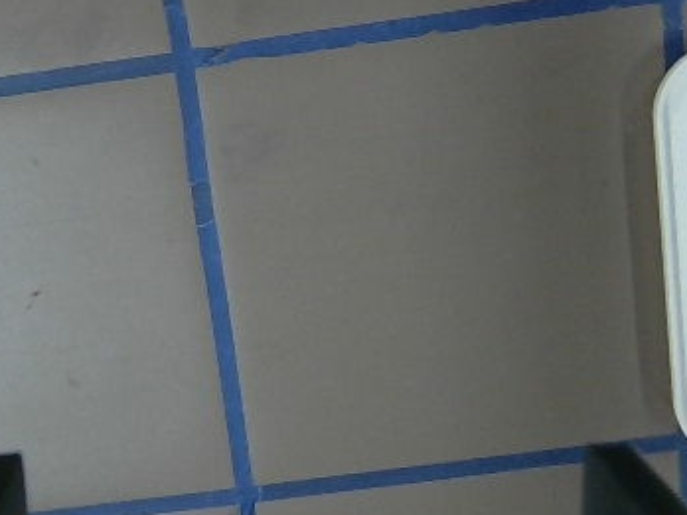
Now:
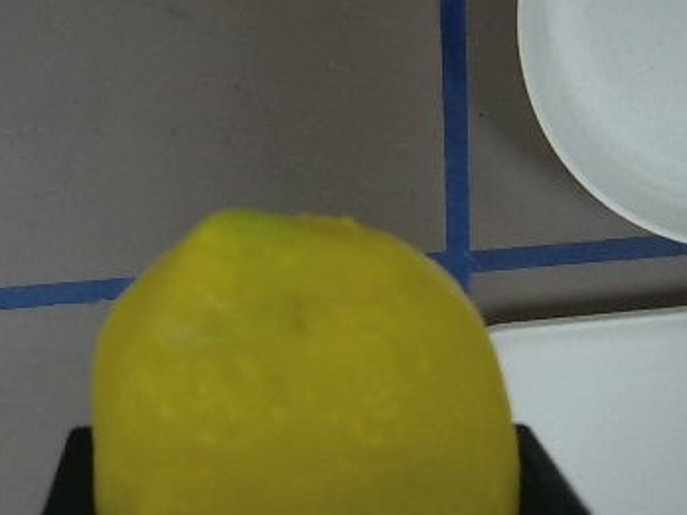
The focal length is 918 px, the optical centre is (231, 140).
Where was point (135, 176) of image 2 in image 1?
out of view
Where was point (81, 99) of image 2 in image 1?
out of view
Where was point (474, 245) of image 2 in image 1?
out of view
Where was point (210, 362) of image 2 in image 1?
out of view
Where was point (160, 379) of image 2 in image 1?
out of view
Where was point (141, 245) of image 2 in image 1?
out of view
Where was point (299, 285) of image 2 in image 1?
out of view
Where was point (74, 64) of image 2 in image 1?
out of view
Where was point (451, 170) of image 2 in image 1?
out of view
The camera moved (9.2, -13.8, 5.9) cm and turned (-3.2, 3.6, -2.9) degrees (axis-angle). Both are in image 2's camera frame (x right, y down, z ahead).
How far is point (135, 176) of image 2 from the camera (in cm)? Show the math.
In image 1: out of view, so can't triangulate
Estimated depth ≈ 37.7 cm
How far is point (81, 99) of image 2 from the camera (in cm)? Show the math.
In image 1: out of view, so can't triangulate
Estimated depth ≈ 36.8 cm
